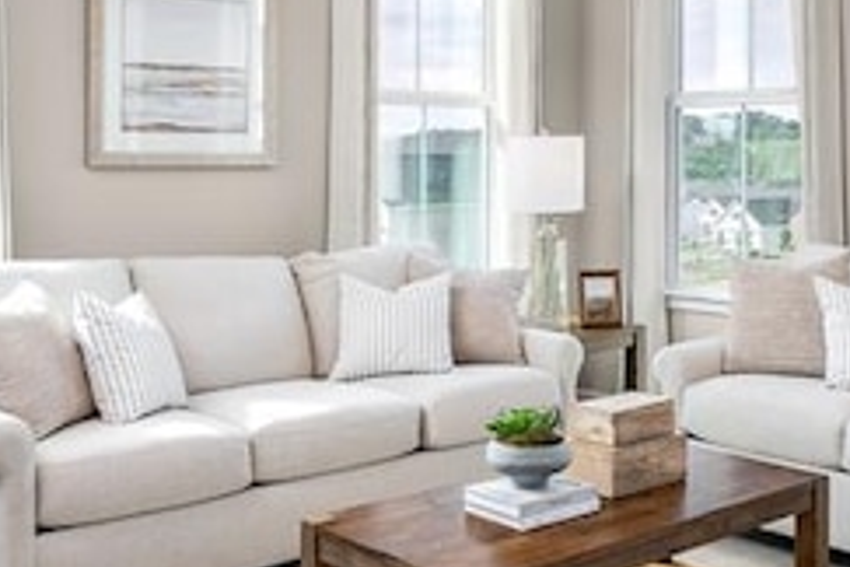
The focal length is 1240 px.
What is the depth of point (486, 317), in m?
4.641
